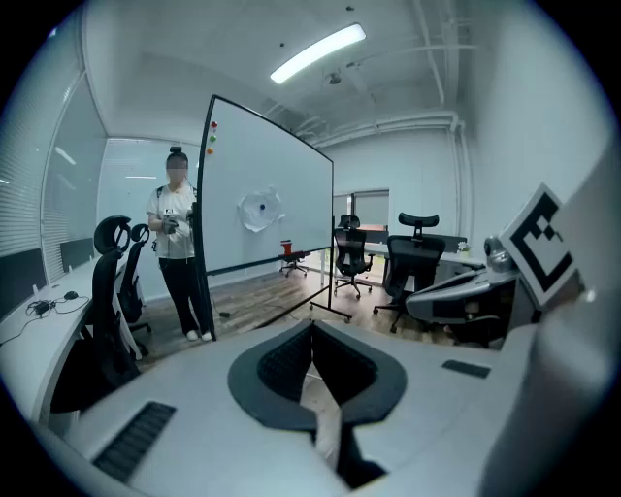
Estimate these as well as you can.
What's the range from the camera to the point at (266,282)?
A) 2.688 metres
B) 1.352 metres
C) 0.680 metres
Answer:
A
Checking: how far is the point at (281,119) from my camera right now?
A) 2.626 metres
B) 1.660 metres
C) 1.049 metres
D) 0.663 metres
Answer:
A
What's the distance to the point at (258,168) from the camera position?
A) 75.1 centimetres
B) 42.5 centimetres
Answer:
A
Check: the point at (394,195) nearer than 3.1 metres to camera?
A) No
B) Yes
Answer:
B
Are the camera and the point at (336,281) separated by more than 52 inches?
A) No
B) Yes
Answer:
B
